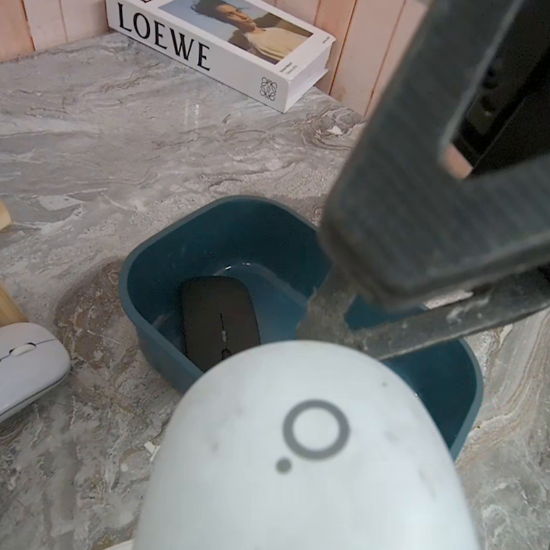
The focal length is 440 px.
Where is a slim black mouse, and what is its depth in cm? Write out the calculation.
Pixel: (217, 310)
Endpoints: (183, 327), (254, 315)
Span in pixels = √((254 − 183)² + (327 − 315)²) = 72 px
Real span ≈ 5.4 cm
Distance = focal length × real span ÷ span in pixels = 440 × 5.4 ÷ 72 = 33.0 cm
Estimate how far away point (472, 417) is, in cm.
28.6
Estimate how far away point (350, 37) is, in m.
0.606
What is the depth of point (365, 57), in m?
0.607
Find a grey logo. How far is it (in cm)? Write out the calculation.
Pixel: (313, 454)
Endpoints: (290, 409), (341, 450)
Span in pixels = √((341 − 290)² + (450 − 409)²) = 65 px
Real span ≈ 1.0 cm
Distance = focal length × real span ÷ span in pixels = 440 × 1.0 ÷ 65 = 6.8 cm
